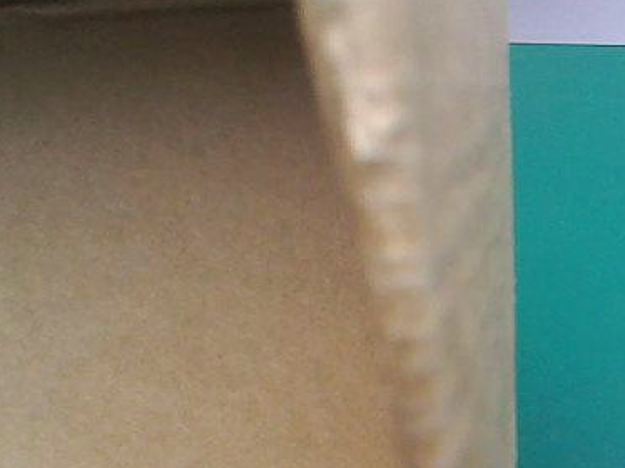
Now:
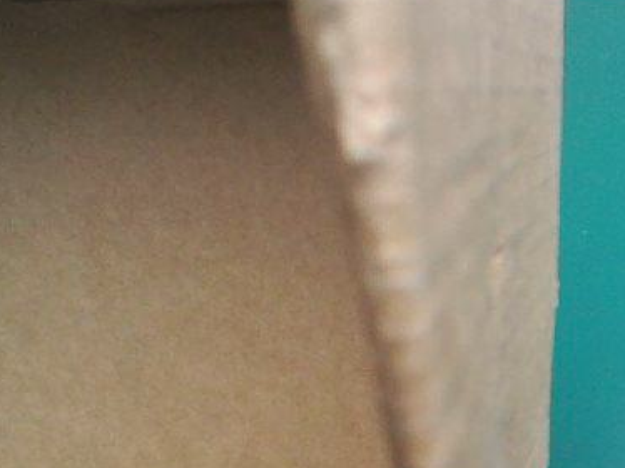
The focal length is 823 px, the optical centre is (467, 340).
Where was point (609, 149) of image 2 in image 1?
[566, 161]
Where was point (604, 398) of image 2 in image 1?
[577, 331]
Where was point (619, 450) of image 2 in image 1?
[590, 363]
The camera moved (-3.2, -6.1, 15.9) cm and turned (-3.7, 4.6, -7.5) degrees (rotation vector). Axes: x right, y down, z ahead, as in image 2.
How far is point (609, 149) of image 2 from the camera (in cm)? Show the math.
Match in image 1: (566, 161)
Lens distortion: small
Corrected for the turn = (566, 161) rotated by (3.7, -4.6, 7.5) degrees = (527, 117)
Disparity in x = 527 − 609 = -82 px
Pixels from centre = 527 − 467 = 60 px
Depth = (focal length × move right − pixels from centre × move ahead) / disparity = (823 × (-3.2) − 60 × 15.9) / (-82) = (-2633.6 − 954) / (-82) = -3587.6 / (-82) = 43.8 cm
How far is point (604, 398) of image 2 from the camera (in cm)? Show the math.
Match in image 1: (577, 331)
Lens distortion: small
Corrected for the turn = (577, 331) rotated by (3.7, -4.6, 7.5) degrees = (514, 288)
Disparity in y = 288 − 398 = -110 px
Pixels from centre = 288 − 340 = -52 px
Depth = (focal length × move down − pixels from centre × move ahead) / disparity = (823 × (-6.1) − (-52) × 15.9) / (-110) = (-5020.3 − (-826.8)) / (-110) = -4193.5 / (-110) = 38.1 cm
